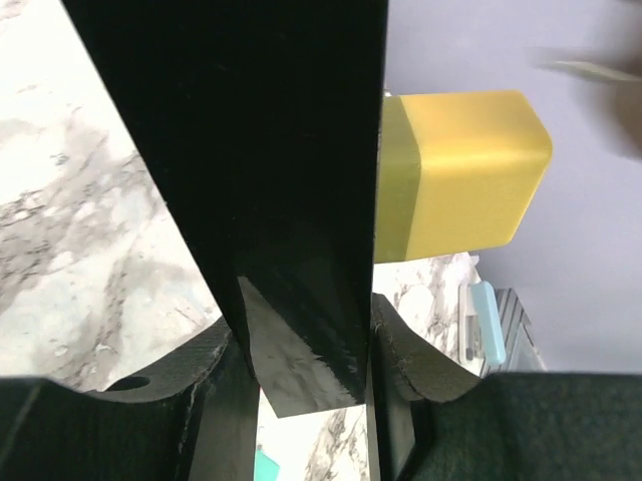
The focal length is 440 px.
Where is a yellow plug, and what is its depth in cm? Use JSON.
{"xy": [466, 140], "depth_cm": 9.8}
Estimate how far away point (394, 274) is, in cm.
46.5
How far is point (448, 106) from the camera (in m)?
0.105
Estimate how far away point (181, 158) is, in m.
0.056
